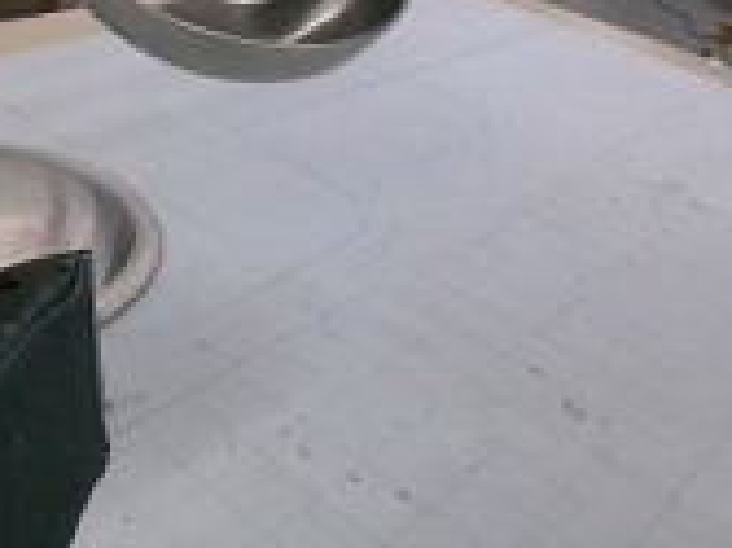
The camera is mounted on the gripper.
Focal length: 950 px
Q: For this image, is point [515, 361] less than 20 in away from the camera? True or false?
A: true
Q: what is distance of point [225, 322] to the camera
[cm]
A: The depth is 32.3 cm.
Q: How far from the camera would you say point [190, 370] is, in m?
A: Close to 0.299 m.
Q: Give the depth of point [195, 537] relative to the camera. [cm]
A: Close to 24.4 cm.
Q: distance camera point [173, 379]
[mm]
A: Somewhere near 294 mm.
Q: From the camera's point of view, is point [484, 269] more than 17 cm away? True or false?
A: true
